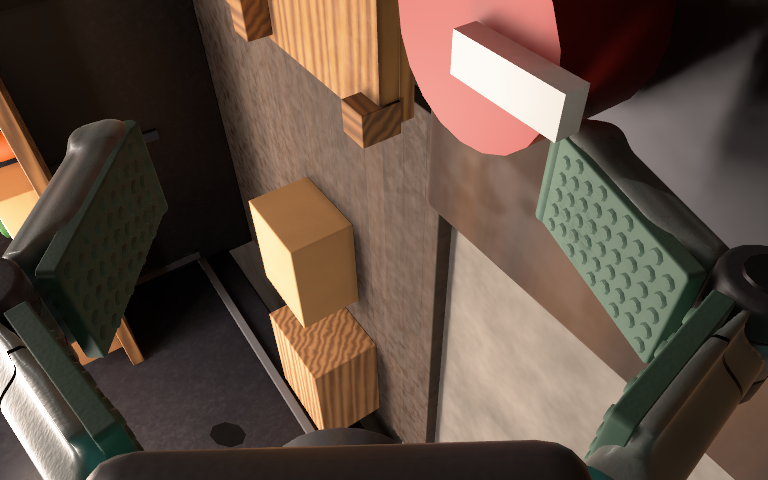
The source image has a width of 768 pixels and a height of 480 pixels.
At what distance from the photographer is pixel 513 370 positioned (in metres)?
2.000

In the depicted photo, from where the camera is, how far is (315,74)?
5.783 feet

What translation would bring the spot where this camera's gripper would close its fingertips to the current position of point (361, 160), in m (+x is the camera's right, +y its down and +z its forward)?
(-0.078, -0.271, 2.049)

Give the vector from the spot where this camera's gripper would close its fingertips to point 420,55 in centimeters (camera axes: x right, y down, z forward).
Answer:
(1.3, -2.6, 1.0)

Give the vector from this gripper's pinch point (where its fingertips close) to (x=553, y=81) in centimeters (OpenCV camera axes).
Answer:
(3.4, -1.0, -3.0)

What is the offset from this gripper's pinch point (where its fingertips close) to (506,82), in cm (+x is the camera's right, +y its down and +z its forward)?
(2.7, -1.2, -2.1)

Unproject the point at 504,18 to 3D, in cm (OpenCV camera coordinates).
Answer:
(2.3, -4.3, 11.6)

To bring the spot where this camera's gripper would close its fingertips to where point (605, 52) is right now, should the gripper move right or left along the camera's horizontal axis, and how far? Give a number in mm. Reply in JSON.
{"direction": "right", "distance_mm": 46}

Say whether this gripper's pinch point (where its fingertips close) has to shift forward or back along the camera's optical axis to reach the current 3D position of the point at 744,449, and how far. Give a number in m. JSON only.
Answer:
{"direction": "forward", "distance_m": 0.034}

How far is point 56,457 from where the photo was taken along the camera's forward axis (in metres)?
0.080

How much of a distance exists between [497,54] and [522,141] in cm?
2.1

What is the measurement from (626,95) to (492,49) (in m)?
0.038

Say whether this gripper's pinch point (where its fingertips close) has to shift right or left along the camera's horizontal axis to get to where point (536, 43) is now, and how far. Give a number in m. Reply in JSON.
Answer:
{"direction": "right", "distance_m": 0.032}

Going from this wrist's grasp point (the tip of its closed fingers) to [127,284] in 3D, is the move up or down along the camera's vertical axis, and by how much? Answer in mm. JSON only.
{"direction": "down", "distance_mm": 27}

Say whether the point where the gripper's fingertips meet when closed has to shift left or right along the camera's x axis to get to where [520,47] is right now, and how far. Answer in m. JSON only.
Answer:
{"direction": "right", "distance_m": 0.030}

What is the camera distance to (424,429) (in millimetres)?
2857

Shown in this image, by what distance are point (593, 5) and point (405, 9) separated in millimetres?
48

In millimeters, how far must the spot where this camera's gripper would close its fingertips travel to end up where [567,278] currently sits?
102

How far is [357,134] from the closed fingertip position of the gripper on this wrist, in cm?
143.5

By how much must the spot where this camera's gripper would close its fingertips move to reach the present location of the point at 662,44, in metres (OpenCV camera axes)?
(0.061, -0.022, -0.012)
